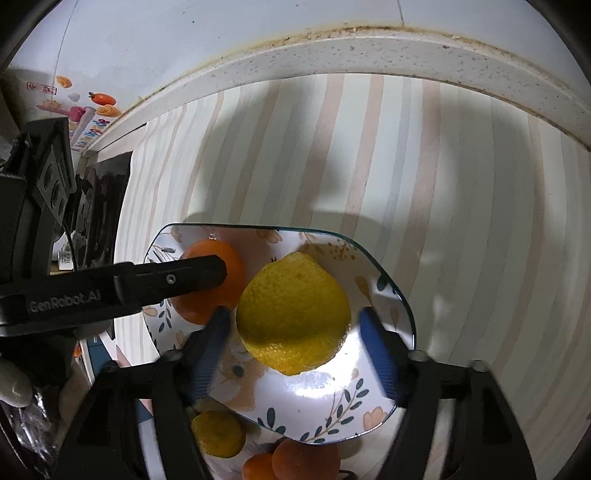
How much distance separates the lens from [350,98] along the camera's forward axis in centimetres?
15.0

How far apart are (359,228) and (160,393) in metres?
0.141

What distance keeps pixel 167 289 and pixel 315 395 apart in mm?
128

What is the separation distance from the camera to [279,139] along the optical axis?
17.9 centimetres

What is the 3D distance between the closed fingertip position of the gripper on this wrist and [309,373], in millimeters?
59

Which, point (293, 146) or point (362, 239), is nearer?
point (362, 239)

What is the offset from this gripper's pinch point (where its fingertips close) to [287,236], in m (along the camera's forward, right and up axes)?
(0.013, -0.005, 0.045)

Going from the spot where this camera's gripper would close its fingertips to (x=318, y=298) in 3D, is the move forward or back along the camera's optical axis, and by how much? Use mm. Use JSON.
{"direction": "back", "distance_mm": 30}

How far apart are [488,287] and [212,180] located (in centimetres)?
25.2

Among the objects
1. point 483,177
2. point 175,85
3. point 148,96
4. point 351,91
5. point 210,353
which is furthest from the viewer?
point 148,96

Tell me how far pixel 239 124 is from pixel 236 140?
0.060 ft

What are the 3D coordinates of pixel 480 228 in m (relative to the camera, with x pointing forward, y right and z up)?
(0.110, 0.119, 0.015)

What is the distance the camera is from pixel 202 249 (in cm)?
16.4

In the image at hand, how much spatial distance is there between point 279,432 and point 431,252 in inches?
6.79

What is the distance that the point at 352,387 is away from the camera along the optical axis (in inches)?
5.27

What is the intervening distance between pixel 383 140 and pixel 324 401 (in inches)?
7.65

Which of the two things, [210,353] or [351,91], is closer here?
[210,353]

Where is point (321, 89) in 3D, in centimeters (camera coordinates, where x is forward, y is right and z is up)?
(16.2, 2.4, 14.0)

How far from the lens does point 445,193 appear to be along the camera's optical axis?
0.398 ft

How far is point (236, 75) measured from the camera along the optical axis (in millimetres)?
183

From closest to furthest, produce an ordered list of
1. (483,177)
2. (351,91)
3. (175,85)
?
(483,177) → (351,91) → (175,85)

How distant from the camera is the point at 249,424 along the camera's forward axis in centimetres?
18.6

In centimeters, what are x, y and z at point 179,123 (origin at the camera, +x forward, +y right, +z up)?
(25.6, -16.1, 17.9)

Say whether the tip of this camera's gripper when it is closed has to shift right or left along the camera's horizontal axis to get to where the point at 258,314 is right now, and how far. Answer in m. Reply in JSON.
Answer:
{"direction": "left", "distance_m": 0.018}

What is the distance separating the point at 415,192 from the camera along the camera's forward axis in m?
0.131

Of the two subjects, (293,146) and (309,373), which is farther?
(293,146)

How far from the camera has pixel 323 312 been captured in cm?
9.8
